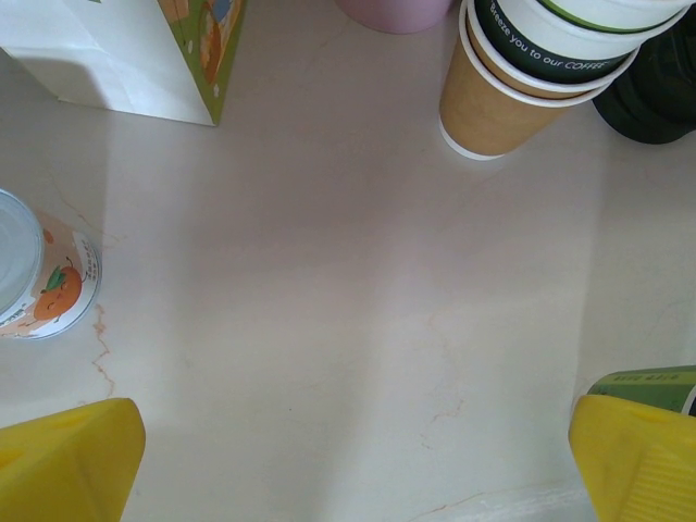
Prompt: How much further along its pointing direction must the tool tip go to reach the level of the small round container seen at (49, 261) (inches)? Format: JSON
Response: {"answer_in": 4.8}

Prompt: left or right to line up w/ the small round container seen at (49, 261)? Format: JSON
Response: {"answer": "left"}

